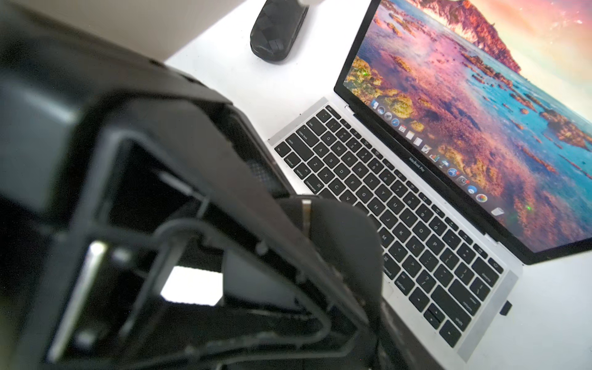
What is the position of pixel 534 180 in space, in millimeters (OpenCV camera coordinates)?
(222, -3, 194)

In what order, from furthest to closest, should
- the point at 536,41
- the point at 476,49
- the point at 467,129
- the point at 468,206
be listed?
1. the point at 468,206
2. the point at 467,129
3. the point at 476,49
4. the point at 536,41

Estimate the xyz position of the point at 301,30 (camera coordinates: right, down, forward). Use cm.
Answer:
(0.6, -24.6, 35.6)

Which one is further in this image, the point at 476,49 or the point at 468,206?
the point at 468,206

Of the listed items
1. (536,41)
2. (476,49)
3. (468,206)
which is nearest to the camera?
(536,41)

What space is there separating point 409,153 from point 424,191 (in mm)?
48

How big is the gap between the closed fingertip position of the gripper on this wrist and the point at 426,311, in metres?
0.192

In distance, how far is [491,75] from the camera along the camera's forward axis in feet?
0.602

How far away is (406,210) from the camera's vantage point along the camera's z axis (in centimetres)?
24.9

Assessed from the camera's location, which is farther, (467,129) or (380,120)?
(380,120)

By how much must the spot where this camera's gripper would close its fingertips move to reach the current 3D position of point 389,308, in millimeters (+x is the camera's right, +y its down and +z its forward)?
(31, -10, -23)

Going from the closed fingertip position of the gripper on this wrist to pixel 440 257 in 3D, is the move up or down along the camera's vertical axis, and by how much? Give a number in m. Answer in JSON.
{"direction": "down", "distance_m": 0.026}

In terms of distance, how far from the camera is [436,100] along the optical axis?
22.0 centimetres

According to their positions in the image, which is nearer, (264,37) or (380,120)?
(380,120)

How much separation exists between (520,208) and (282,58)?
34.2 cm

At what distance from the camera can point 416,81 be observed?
226mm

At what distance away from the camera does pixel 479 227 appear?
243mm

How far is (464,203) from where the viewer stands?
245 mm

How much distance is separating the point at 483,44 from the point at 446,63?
0.091 feet

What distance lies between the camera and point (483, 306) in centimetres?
21.8

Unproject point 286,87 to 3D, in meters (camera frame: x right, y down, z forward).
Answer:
(-0.016, -0.136, 0.315)

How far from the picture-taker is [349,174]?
0.264 m

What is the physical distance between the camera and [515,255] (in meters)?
0.234

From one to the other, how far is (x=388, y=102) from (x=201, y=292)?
0.974ft

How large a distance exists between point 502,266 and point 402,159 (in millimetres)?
152

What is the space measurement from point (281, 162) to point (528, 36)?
9.47 inches

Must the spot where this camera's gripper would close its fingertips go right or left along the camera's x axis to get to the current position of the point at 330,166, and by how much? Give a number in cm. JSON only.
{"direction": "right", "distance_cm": 4.1}
